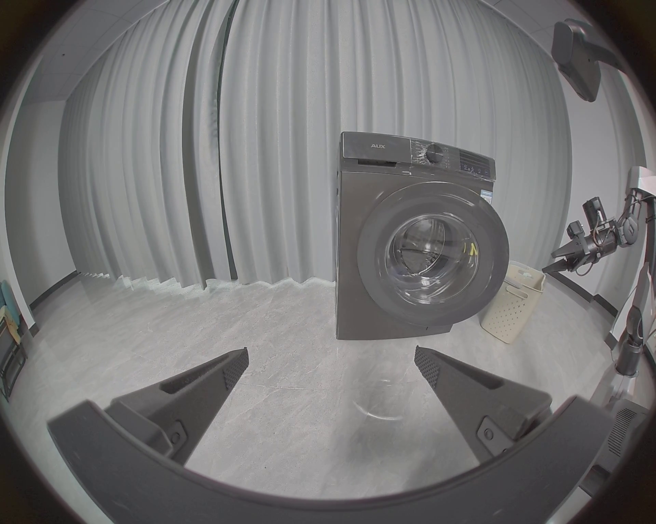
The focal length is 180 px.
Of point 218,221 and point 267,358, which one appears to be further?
point 218,221

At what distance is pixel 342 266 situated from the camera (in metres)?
0.63

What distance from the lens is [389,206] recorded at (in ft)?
1.72

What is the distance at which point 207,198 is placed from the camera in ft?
3.17

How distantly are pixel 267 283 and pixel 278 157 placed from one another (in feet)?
2.83

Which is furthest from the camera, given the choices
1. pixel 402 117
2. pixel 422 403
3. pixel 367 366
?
pixel 402 117

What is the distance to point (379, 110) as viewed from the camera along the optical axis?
830 mm

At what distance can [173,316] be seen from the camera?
87.2cm

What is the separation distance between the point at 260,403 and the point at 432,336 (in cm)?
82.7

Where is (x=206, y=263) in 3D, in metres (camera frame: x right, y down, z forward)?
(-0.850, 0.012, 1.116)

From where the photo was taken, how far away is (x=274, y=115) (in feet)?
2.75

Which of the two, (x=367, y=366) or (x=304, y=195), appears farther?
(x=304, y=195)

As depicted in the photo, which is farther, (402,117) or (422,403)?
(402,117)

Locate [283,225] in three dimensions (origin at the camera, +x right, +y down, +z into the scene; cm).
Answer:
(-28.3, -23.4, 112.9)

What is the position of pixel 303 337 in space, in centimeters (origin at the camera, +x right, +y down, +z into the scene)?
(-11.2, 36.8, 81.3)

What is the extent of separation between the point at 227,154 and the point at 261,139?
22.4 centimetres

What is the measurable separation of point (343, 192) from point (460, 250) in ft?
1.65

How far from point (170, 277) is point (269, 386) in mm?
1206

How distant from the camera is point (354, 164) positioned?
1.592 feet

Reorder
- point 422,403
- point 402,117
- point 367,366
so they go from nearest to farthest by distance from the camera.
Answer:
point 422,403 < point 367,366 < point 402,117

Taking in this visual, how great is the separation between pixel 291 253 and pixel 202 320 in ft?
2.31

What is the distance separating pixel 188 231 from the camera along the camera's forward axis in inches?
35.96

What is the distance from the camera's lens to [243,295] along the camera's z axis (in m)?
1.13
